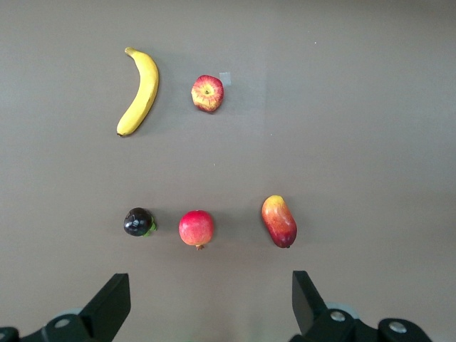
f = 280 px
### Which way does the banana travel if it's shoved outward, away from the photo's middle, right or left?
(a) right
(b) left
(b) left

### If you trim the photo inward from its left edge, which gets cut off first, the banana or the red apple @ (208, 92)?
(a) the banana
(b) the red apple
(a) the banana

